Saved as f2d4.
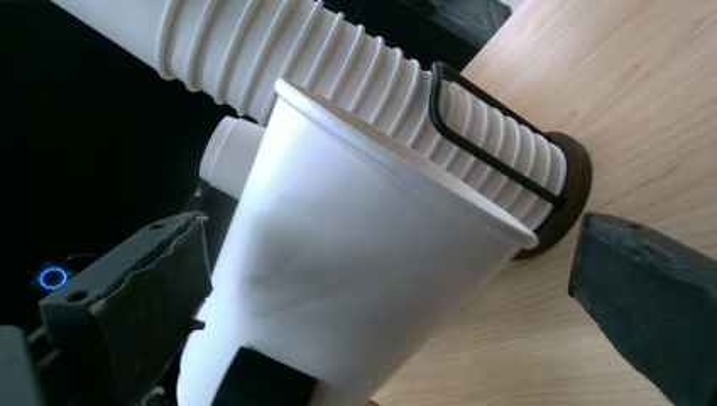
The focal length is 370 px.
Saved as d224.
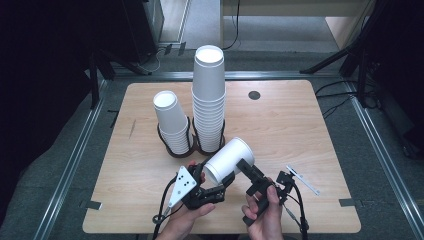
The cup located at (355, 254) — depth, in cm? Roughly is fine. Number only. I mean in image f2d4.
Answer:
8
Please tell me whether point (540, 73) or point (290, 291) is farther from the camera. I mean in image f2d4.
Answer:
point (540, 73)
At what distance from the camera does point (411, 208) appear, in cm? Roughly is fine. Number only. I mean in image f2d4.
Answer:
8
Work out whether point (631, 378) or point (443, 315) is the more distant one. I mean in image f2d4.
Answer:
point (631, 378)
